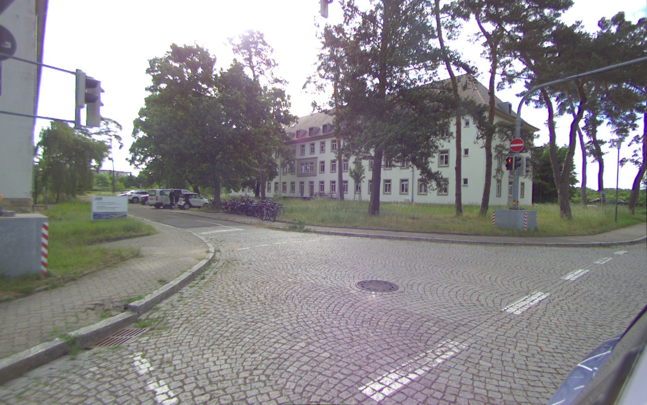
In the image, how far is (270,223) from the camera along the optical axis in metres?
17.1

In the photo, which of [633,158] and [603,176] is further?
[633,158]

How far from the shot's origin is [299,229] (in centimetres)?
1488

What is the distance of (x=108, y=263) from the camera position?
6.50 m

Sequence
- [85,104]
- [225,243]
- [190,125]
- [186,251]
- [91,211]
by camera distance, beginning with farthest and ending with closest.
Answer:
[190,125]
[91,211]
[225,243]
[186,251]
[85,104]

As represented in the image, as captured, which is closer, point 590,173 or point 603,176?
point 590,173

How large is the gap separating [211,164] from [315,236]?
16.0 m

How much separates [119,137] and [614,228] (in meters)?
86.2

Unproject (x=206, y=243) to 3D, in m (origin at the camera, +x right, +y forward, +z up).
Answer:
(-3.56, 10.53, -1.36)

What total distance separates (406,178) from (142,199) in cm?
3417

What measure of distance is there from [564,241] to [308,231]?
9.98 m

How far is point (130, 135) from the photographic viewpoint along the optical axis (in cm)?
5052

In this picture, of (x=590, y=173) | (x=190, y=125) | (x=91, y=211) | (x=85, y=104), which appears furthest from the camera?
(x=590, y=173)

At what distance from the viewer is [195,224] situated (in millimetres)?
15906

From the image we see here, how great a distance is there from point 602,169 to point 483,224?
35.3 meters

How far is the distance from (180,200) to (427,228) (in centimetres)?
2481

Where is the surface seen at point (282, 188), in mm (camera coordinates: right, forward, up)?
(-7566, 69960, 2105)

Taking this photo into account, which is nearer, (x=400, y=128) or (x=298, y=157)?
(x=400, y=128)

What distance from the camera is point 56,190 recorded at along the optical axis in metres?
29.3

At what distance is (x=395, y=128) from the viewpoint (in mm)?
14542

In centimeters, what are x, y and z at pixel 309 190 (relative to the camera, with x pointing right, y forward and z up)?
(-174, 6336, 147)

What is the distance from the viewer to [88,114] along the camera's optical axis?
6272 millimetres

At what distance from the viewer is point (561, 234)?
14.7 m
